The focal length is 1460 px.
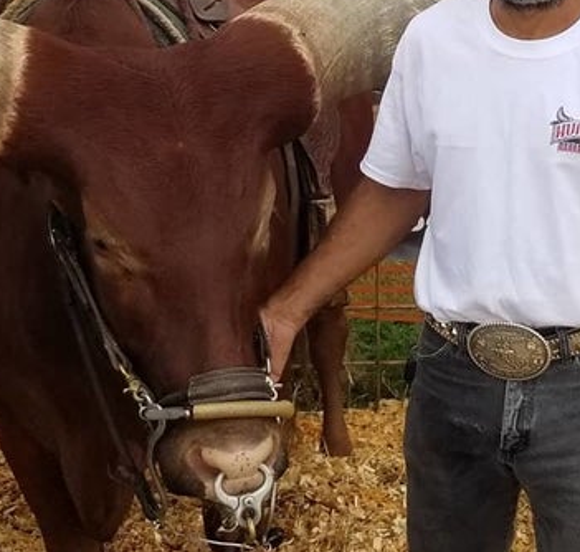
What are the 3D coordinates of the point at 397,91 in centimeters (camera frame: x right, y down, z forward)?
(22, -38, 305)

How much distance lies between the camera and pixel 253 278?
2988mm

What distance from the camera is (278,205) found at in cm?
359

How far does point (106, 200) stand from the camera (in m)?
2.89

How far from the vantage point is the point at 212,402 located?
2.79 metres

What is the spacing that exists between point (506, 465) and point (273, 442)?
50 centimetres

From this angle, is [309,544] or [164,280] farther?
[309,544]

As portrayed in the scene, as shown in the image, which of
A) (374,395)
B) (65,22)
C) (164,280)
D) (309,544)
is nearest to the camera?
(164,280)

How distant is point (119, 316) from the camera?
9.69 ft

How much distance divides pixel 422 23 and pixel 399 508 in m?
2.62

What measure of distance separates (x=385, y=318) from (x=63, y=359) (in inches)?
144

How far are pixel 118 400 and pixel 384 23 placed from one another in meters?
1.09

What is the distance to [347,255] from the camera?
10.7ft

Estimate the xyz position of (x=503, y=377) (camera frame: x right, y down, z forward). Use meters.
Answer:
(0.42, 0.20, 2.92)

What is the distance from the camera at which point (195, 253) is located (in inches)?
112

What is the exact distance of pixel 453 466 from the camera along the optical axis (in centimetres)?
313

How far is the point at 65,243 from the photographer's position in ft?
10.2

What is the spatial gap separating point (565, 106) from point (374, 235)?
620 millimetres

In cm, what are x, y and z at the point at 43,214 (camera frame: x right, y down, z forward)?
(-57, -14, 334)

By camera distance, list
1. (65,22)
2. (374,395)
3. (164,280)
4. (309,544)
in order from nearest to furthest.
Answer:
1. (164,280)
2. (65,22)
3. (309,544)
4. (374,395)

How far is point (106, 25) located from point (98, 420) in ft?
3.15

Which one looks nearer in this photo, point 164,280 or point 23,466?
point 164,280

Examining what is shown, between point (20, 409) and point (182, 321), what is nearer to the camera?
point (182, 321)
